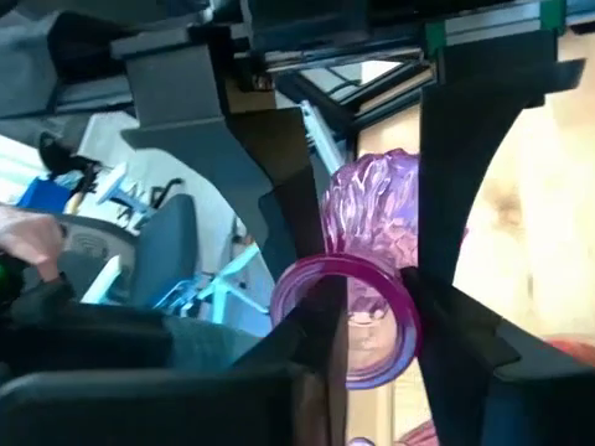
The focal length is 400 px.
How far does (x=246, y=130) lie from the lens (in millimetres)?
99

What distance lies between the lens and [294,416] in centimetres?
4.2

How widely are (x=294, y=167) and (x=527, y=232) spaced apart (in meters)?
0.374

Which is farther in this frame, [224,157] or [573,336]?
[573,336]

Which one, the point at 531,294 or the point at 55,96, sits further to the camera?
the point at 531,294

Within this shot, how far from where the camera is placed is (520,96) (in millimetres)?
86

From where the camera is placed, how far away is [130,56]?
93mm

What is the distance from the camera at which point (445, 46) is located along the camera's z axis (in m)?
0.089

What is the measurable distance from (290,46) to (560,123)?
17.15 inches

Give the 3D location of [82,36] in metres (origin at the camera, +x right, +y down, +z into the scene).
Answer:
(-0.051, -0.044, 0.099)

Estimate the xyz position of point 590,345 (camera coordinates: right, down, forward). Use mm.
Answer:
(250, 104, 318)

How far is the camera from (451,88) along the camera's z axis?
0.091m

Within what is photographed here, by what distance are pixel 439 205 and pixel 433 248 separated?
12 millimetres

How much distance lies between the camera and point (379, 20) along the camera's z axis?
92mm

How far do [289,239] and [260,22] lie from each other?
5.5 centimetres

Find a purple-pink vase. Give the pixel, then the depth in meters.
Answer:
(371, 217), 0.117 meters

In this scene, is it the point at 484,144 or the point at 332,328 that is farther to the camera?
the point at 484,144

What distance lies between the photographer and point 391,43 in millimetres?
97
